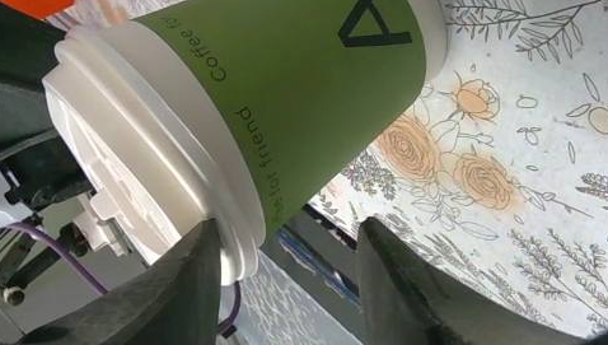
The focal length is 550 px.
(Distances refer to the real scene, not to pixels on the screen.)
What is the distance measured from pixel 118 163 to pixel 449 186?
15.5 cm

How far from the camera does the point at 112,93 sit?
13.2 cm

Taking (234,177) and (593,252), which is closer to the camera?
(234,177)

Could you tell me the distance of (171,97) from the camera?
0.133m

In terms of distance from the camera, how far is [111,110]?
0.136 metres

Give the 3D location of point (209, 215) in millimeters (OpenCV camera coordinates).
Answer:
(-24, 11, 139)

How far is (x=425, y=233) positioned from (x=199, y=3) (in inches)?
6.84

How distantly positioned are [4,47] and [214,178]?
0.117m

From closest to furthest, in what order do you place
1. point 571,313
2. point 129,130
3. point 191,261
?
1. point 191,261
2. point 129,130
3. point 571,313

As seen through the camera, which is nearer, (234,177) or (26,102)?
(234,177)

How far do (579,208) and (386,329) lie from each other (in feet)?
0.413

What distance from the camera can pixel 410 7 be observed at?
0.183 m

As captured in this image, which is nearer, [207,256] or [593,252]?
[207,256]

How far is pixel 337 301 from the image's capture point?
433mm

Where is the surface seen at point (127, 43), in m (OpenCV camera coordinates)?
(-0.046, -0.033, 0.141)

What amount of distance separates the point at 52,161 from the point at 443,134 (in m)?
0.385

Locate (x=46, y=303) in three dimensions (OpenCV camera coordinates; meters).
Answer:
(-0.748, 0.380, 1.586)

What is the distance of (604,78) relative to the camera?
159mm

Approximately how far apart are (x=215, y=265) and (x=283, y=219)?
1.60 inches

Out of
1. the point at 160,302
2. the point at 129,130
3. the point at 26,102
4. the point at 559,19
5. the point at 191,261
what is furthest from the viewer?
the point at 26,102

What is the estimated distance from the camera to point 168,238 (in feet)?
0.524

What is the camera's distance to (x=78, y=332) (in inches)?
2.84

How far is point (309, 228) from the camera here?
402 millimetres
